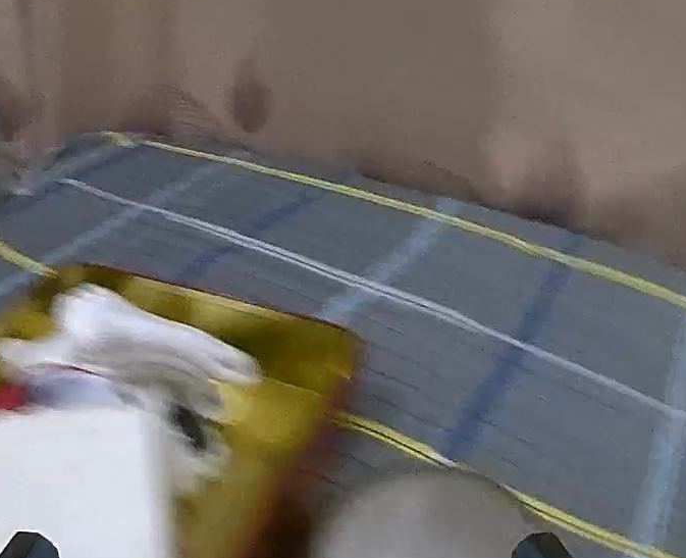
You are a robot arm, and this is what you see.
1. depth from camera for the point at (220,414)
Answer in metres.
0.291
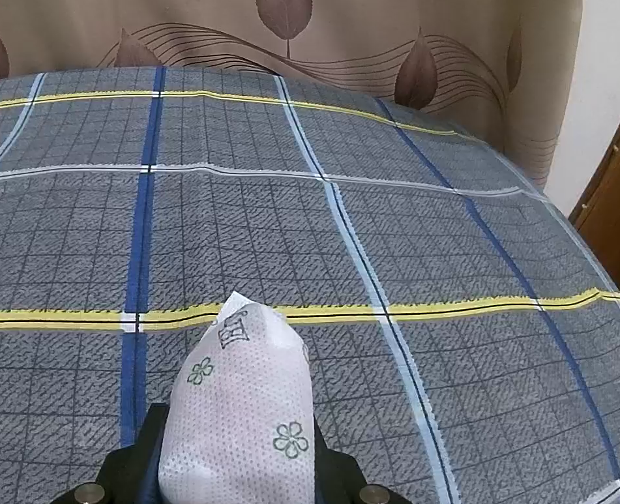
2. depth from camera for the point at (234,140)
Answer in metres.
0.258
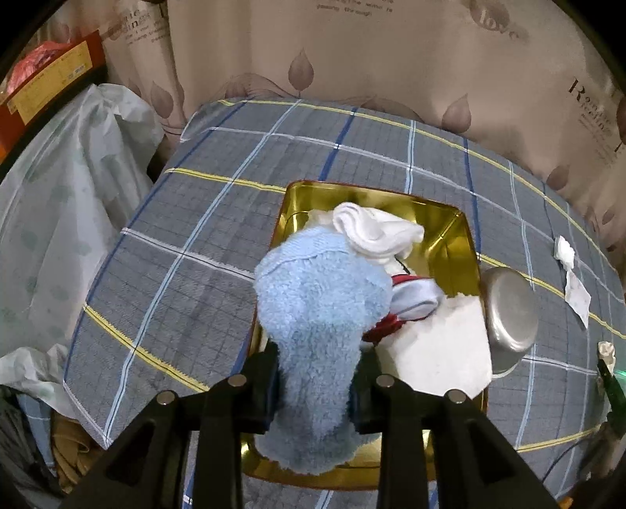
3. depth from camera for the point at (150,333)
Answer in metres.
0.187
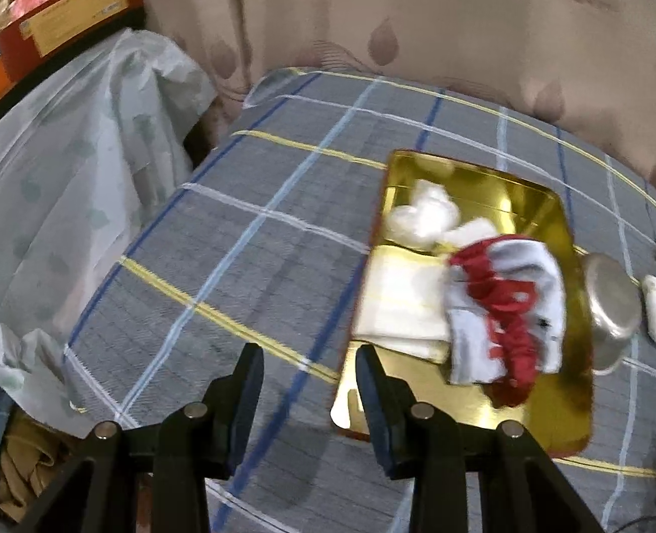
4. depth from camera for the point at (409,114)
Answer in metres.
0.381
